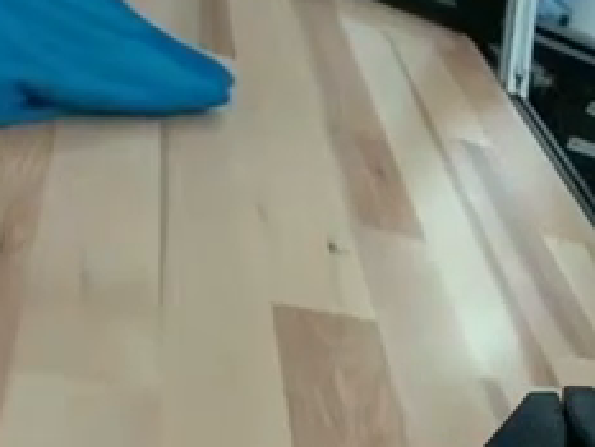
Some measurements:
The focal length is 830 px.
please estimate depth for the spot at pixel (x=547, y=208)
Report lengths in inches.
20.7in.
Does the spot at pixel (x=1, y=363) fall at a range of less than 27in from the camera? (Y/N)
Y.
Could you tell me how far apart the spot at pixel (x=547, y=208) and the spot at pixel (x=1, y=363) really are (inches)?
14.1in.
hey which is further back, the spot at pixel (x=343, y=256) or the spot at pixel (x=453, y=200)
The spot at pixel (x=453, y=200).
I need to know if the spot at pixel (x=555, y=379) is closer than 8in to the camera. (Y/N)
N.
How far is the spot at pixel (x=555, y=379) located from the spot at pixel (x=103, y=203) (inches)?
8.4in.
